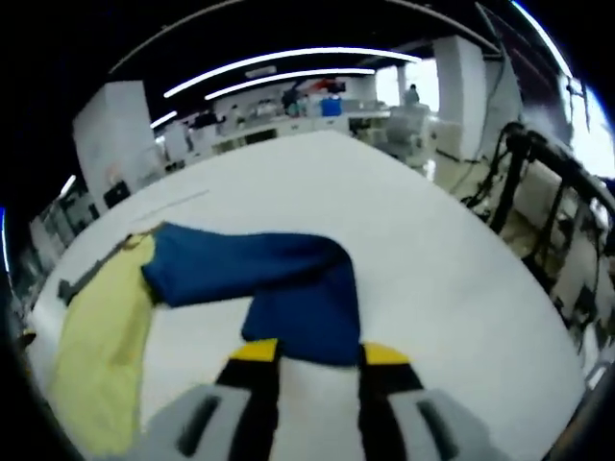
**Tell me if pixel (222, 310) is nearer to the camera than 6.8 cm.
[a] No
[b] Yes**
a

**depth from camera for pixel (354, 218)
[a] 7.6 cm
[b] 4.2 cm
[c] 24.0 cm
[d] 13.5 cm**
c

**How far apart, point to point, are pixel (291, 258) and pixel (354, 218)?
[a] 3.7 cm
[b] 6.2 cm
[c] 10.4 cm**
c

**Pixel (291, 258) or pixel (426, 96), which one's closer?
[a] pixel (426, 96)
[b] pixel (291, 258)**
b

